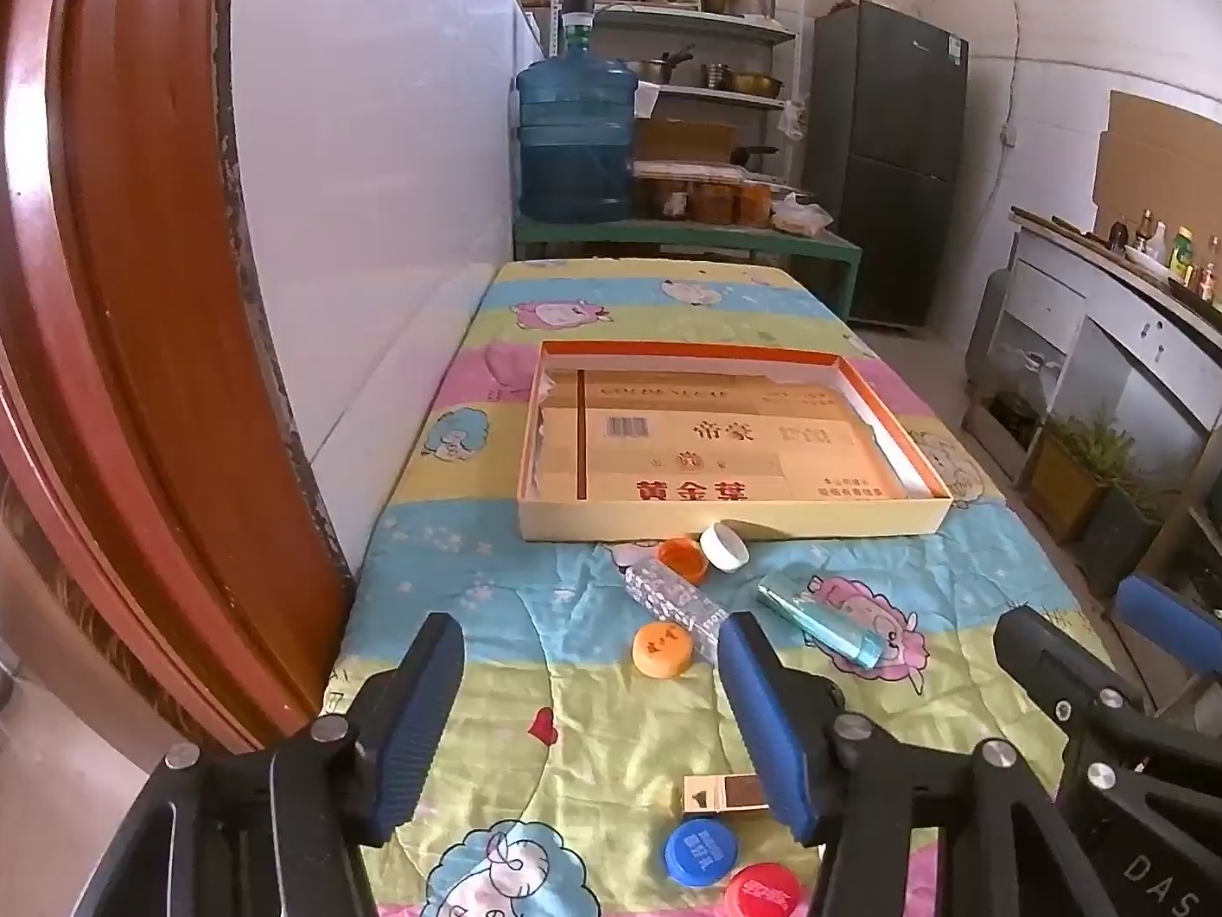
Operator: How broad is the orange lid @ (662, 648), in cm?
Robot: Around 3.2 cm.
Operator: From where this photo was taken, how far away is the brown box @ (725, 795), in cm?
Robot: Around 19.0 cm.
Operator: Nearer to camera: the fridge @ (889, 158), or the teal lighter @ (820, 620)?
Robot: The teal lighter.
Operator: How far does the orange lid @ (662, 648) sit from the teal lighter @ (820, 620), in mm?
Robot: Around 92 mm.
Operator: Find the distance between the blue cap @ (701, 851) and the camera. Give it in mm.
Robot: Around 175 mm.
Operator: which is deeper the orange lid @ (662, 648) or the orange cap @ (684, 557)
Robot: The orange cap.
